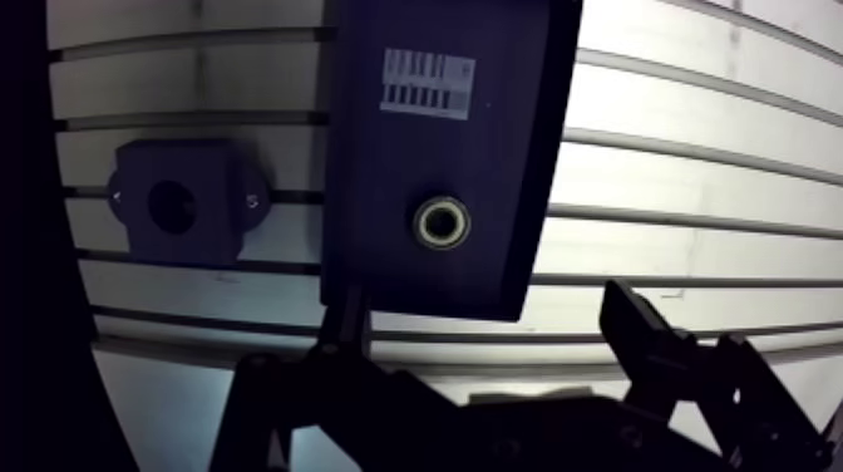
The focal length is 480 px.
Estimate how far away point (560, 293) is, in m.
0.323
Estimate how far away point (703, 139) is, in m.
0.276
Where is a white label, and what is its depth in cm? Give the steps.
Pixel: (428, 79)
Edge pixels: (383, 79), (471, 89)
Span in pixels = sqrt((471 - 383)**2 + (89 - 79)**2) = 89 px
True span ~ 5.0 cm
Distance from the camera = focal length * true span / span in pixels = 480 * 5.0 / 89 = 27.0 cm
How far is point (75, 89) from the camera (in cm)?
26.0
